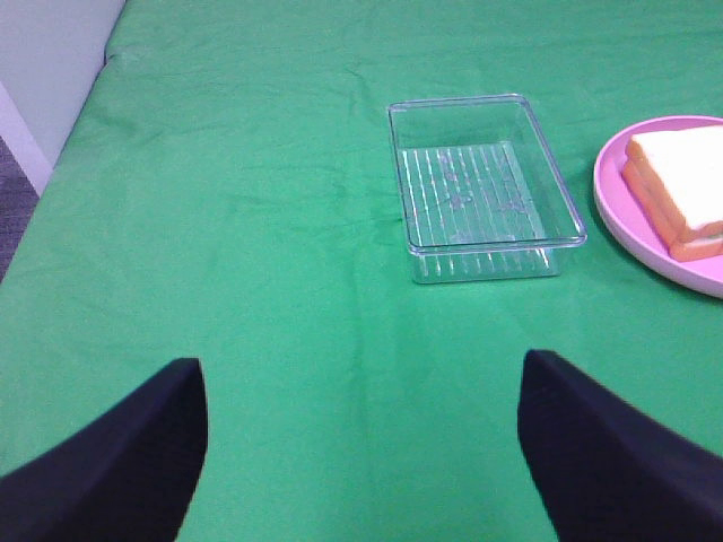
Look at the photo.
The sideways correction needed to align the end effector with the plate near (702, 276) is 25.3 cm to the right.
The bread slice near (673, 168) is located 43.6 cm from the end effector's fingertips.
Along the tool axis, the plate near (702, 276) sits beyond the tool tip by 27.0 cm.
